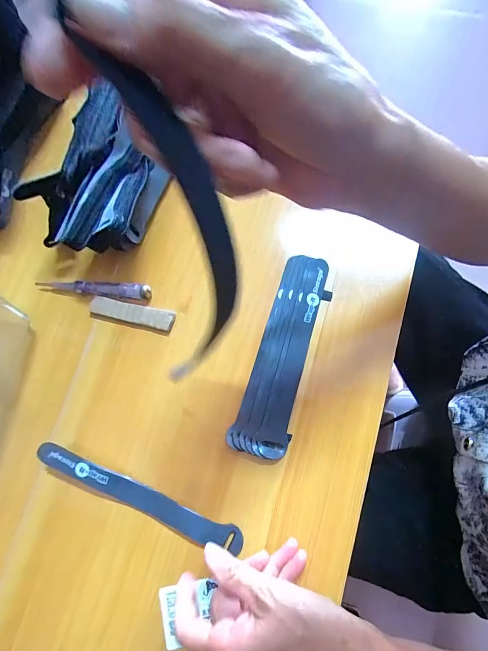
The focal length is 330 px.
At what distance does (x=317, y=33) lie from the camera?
0.454 ft

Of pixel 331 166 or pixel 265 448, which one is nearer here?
pixel 331 166

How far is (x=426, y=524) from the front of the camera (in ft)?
1.183

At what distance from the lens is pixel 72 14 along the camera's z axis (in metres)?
0.124

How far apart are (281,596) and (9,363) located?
0.350 meters

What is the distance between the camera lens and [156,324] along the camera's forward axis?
1.132ft

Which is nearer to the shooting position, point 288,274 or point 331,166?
point 331,166

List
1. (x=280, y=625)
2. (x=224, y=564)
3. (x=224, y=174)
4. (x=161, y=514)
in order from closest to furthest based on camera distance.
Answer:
(x=224, y=174) → (x=280, y=625) → (x=224, y=564) → (x=161, y=514)

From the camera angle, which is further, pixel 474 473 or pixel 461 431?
pixel 461 431

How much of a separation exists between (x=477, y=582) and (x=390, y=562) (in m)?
0.142

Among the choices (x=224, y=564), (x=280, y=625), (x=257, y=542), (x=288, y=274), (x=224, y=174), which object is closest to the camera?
(x=224, y=174)

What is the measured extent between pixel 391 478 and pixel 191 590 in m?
0.306

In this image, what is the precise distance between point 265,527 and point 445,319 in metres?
0.336

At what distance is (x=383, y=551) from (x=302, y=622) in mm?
263

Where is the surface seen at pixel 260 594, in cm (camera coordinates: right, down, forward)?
(1.2, 18.6, 19.6)

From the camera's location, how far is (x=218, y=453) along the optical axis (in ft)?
0.985

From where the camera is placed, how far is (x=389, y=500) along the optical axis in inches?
15.46

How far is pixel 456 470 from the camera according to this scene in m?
0.267

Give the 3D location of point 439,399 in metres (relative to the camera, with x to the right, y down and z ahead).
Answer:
(0.283, 0.107, 0.423)

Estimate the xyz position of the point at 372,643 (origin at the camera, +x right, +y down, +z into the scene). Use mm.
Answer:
(82, 203, 167)

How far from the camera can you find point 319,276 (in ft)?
1.096

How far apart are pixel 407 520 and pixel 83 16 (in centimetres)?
50.5

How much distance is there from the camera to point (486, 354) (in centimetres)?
29.5
